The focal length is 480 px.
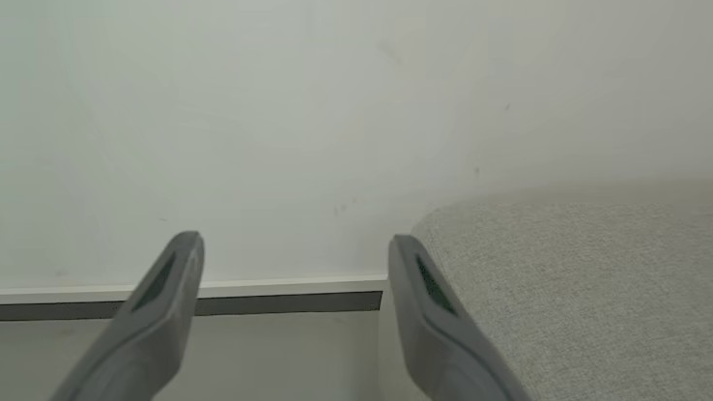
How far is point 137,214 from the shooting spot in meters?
0.71

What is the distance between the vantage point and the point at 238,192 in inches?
27.76

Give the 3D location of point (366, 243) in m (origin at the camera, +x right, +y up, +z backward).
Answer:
(0.013, -0.070, -0.766)

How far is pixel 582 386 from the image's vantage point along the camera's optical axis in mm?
266

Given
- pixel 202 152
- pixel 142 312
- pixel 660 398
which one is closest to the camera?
pixel 142 312

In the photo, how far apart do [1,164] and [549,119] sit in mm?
806

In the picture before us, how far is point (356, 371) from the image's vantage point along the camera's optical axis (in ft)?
2.33

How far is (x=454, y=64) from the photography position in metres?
0.64

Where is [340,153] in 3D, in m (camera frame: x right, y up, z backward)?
(-0.026, 0.069, -0.689)

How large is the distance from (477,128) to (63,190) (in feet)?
2.06

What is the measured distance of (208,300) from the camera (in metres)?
0.79

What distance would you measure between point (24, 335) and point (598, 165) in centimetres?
97.9

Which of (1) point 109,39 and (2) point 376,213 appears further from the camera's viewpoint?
(2) point 376,213

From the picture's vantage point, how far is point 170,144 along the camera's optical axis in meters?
0.66

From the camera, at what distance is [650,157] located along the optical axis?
729 mm

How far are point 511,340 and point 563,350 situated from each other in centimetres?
3.1

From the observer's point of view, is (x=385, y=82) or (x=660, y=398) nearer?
(x=660, y=398)
